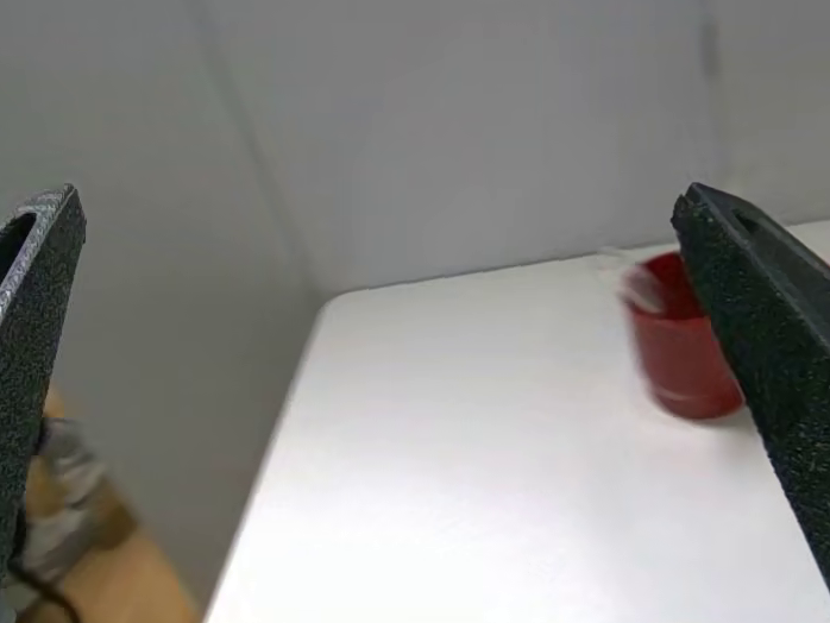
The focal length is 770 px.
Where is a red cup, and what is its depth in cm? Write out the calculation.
Position in the image: (687, 371)
Endpoints: (639, 265), (706, 417)
Apparent size = √((706 − 639)² + (417 − 265)²) = 166 px
True size ≈ 10.9 cm
Depth = focal length × true size ÷ apparent size = 770 × 10.9 ÷ 166 = 50.6 cm
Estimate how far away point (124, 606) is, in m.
1.696
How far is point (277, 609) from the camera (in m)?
0.504
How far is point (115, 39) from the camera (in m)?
0.726
